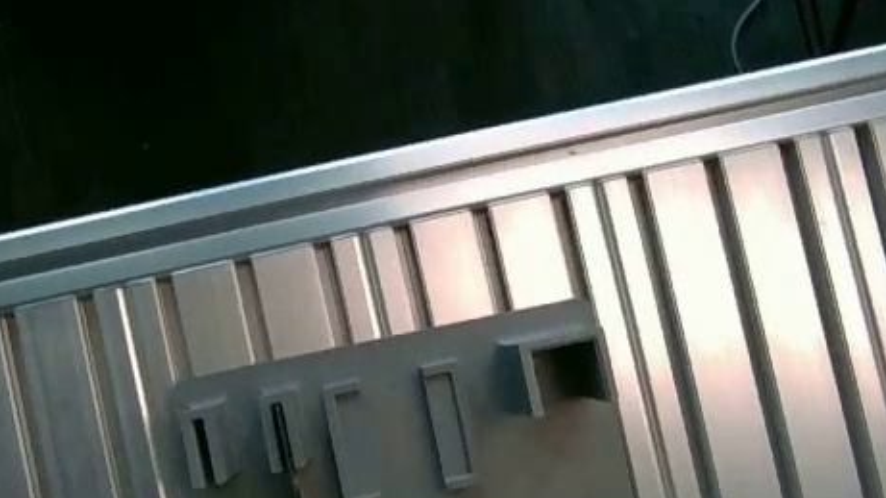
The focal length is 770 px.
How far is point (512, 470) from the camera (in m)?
0.36
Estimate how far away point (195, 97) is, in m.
1.15
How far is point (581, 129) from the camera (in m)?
0.38
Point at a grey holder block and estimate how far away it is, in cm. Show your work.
Position in the image: (443, 385)
Endpoints: (437, 361), (463, 488)
Span in the image = sqrt((463 - 437)^2 + (488 - 361)^2) = 130 px
True span: about 5.9 cm
Depth = focal length * true span / span in the image = 770 * 5.9 / 130 = 34.9 cm
